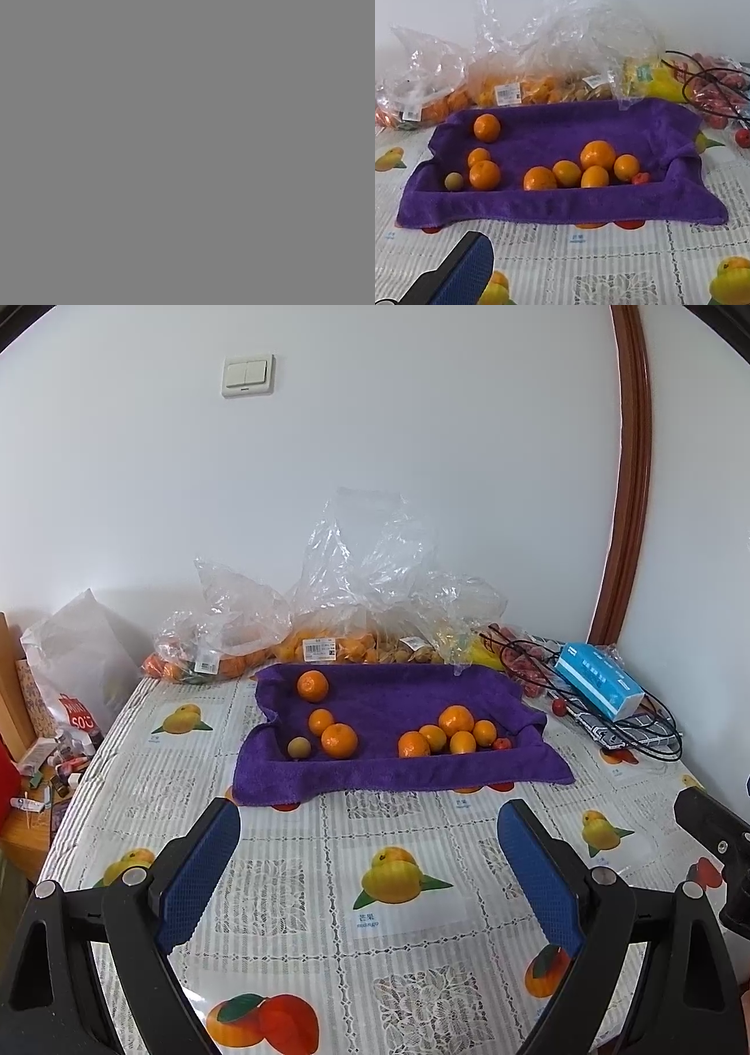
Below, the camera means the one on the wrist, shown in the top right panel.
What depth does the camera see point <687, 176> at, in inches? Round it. Point <687, 176> sits about 15 inches away.
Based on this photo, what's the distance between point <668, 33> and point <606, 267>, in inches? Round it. Close to 19 inches.
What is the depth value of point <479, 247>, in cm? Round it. I'd say 11 centimetres.
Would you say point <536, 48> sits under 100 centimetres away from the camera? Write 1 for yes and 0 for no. 1
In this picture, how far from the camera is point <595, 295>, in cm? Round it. 31 centimetres.
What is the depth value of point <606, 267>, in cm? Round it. Its depth is about 34 centimetres.
